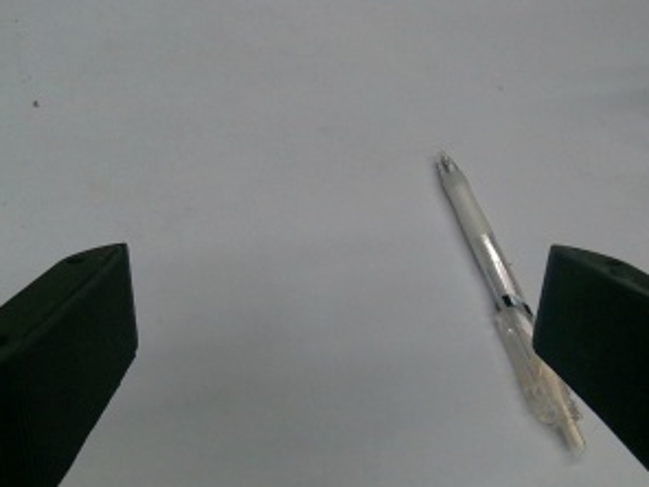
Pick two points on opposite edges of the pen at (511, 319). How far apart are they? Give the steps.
Physical span ≈ 14.5 cm
Opposite edges: (438, 163), (573, 451)
Span in pixels = √((573 - 438)² + (451 - 163)²) = 318 px
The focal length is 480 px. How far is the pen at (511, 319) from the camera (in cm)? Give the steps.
Distance = focal length · physical span / span in pixels = 480 · 14.5 / 318 = 21.9 cm
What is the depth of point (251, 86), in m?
0.261
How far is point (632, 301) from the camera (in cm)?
8.0
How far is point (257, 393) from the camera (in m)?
0.180
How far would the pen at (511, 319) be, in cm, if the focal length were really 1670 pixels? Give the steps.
Distance = focal length · physical span / span in pixels = 1670 · 14.5 / 318 = 76.1 cm
